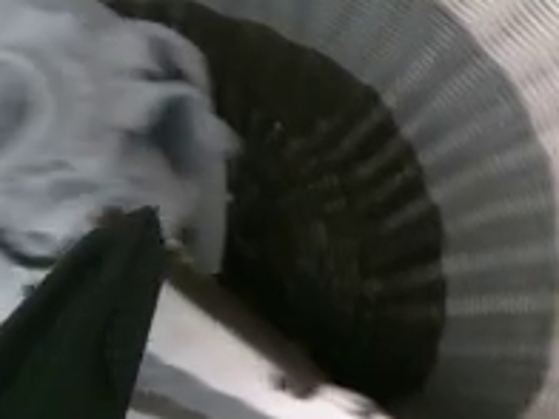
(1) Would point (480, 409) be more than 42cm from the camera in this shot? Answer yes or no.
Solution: yes
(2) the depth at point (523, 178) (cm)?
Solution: ~69.0cm
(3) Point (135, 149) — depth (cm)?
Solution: ~38.3cm
